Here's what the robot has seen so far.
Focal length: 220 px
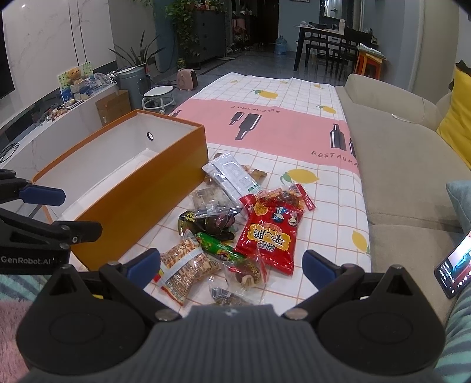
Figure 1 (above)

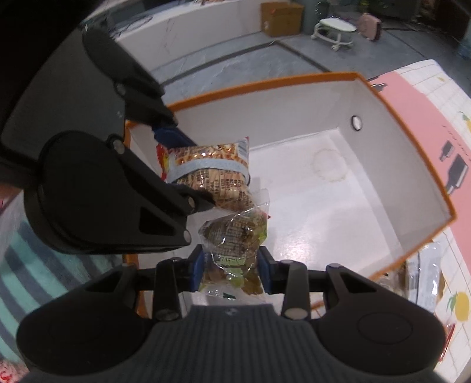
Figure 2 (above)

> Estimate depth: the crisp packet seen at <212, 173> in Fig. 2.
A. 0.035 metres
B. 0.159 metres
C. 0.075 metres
B. 0.159 metres
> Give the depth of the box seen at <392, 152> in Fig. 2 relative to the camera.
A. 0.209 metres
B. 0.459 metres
A. 0.209 metres
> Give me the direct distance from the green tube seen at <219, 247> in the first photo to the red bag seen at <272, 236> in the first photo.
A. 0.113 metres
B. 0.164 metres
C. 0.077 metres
C. 0.077 metres
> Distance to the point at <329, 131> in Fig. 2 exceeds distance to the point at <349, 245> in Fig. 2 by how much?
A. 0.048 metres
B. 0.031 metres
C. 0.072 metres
C. 0.072 metres
